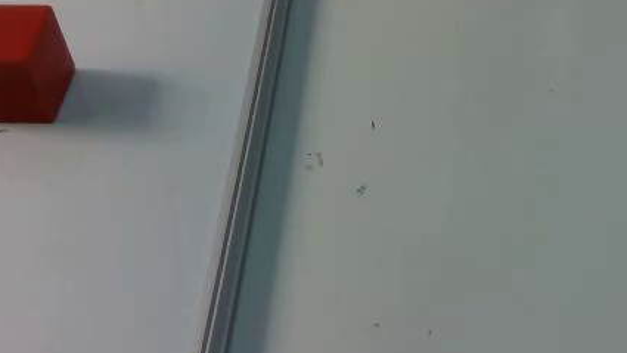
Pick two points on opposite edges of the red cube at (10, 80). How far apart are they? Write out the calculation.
Real size ~ 6.6 cm
Edges: (10, 6), (10, 121)
Size in pixels = 121 - 6 = 115 px
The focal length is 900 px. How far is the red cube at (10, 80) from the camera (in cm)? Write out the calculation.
Distance from the camera = focal length * real size / size in pixels = 900 * 6.6 / 115 = 51.7 cm
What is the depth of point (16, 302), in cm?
46.0
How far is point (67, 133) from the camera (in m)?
0.537
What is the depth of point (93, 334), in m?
0.447
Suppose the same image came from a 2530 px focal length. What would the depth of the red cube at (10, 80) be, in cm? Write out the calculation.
Distance from the camera = focal length * real size / size in pixels = 2530 * 6.6 / 115 = 145.2 cm
